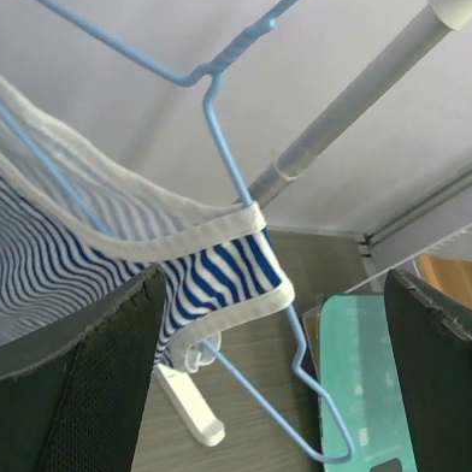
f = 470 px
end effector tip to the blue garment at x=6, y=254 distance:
25.8 cm
